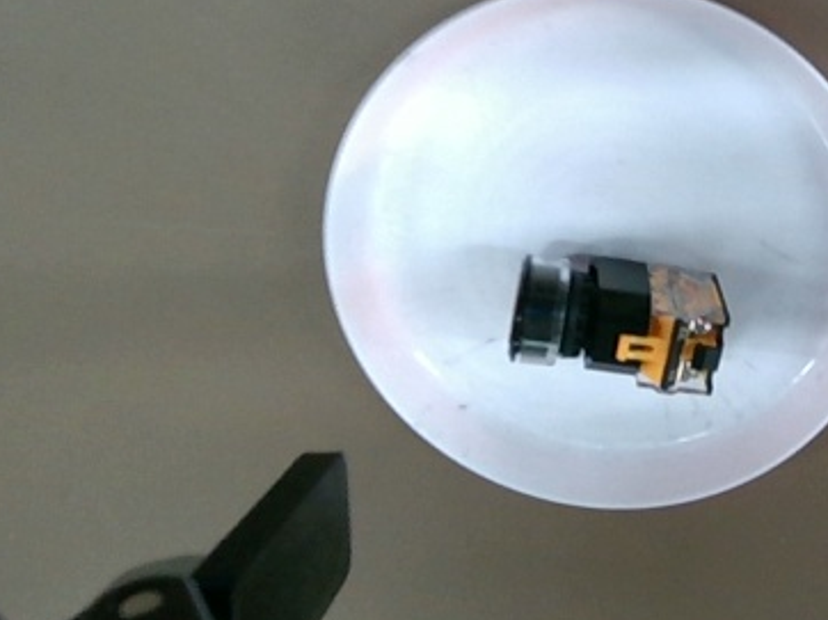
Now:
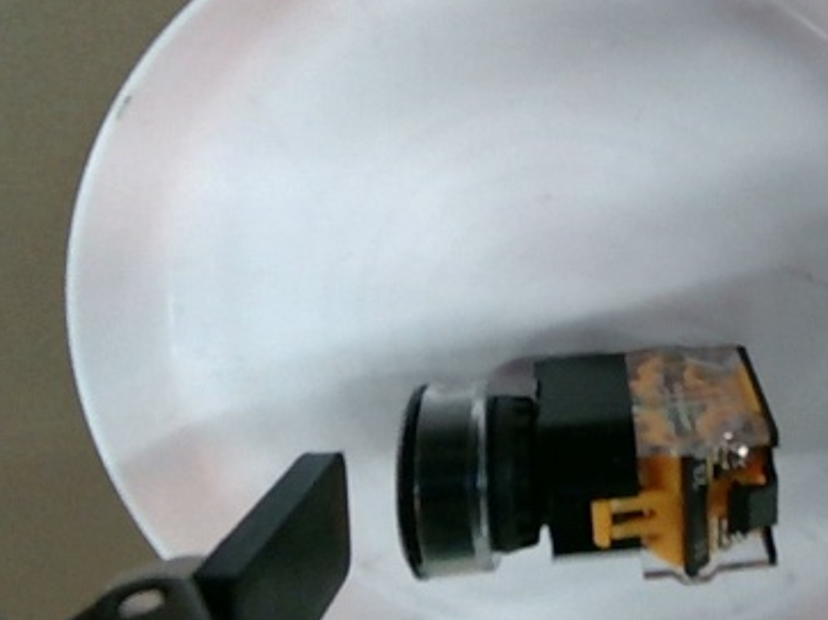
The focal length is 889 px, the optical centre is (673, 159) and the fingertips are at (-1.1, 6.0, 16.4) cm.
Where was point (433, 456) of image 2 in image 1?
[538, 295]
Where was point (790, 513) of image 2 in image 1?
[724, 368]
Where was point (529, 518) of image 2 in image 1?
[583, 337]
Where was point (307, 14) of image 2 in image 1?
[513, 28]
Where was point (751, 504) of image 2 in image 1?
[706, 356]
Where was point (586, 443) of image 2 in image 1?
[624, 302]
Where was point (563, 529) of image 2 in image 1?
[601, 348]
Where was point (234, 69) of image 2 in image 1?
[463, 51]
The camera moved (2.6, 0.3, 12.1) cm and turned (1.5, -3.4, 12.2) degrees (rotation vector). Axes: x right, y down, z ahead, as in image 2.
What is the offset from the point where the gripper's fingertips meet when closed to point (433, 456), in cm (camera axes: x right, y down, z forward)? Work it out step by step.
In image 1: (538, 295)
Lens distortion: small
Corrected for the turn = (538, 295) rotated by (-1.5, 3.4, -12.2) degrees = (625, 338)
Parallax in x = 625 - 433 = 192 px
Pixels from centre = 625 - 673 = -48 px
Depth = (focal length * move right - pixels from centre * move ahead) / parallax = (889 * 2.6 - (-48) * 12.1) / 192 = (2311.4 - (-580.8)) / 192 = 2892.2 / 192 = 15.1 cm
Right of the camera = (x - centre x) * depth / focal length = (433 - 673) * 15.1 / 889 = -4.1 cm
Down from the camera = (y - centre y) * depth / focal length = (456 - 159) * 15.1 / 889 = 5.0 cm
Offset = (right, down, depth) - fingertips = (-4.1, 5.0, 15.1) - (-1.1, 6.0, 16.4) = (-3.0, -1.0, -1.3) cm
Between the fingers? maybe
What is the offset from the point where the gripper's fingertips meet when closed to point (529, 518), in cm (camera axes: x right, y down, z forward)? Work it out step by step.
In image 1: (583, 337)
Lens distortion: small
Corrected for the turn = (583, 337) rotated by (-1.5, 3.4, -12.2) degrees = (677, 370)
Parallax in x = 677 - 529 = 148 px
Pixels from centre = 677 - 673 = 4 px
Depth = (focal length * move right - pixels from centre * move ahead) / parallax = (889 * 2.6 - 4 * 12.1) / 148 = (2311.4 - 48.4) / 148 = 2263 / 148 = 15.3 cm
Right of the camera = (x - centre x) * depth / focal length = (529 - 673) * 15.3 / 889 = -2.5 cm
Down from the camera = (y - centre y) * depth / focal length = (518 - 159) * 15.3 / 889 = 6.2 cm
Offset = (right, down, depth) - fingertips = (-2.5, 6.2, 15.3) - (-1.1, 6.0, 16.4) = (-1.4, 0.2, -1.1) cm
Between the fingers? yes
